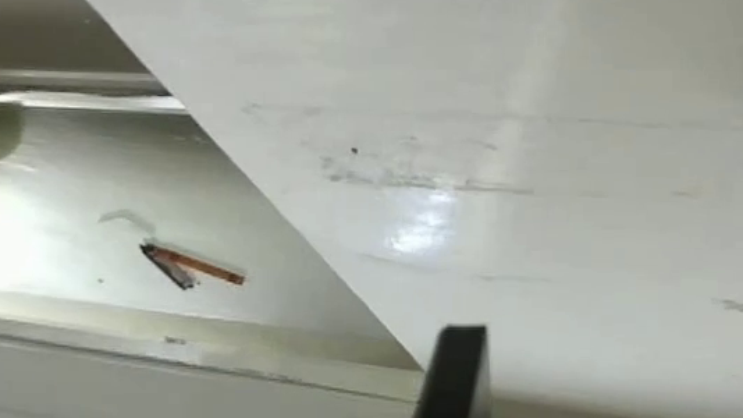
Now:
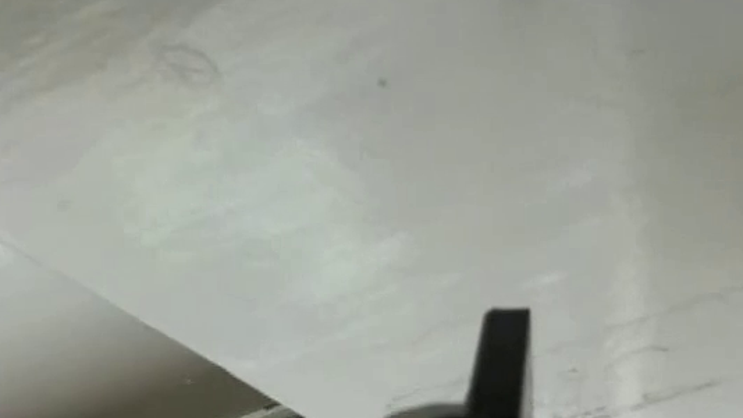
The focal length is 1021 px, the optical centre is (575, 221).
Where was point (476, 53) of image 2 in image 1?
out of view
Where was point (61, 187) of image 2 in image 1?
out of view
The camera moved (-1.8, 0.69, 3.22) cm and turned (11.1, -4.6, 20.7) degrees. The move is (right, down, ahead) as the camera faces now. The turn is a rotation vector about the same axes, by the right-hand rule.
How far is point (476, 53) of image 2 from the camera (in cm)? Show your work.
Same point in image 1: out of view, so can't triangulate
Estimated depth ≈ 16.8 cm
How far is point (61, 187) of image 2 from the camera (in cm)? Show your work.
Same point in image 1: out of view, so can't triangulate
Estimated depth ≈ 19.6 cm
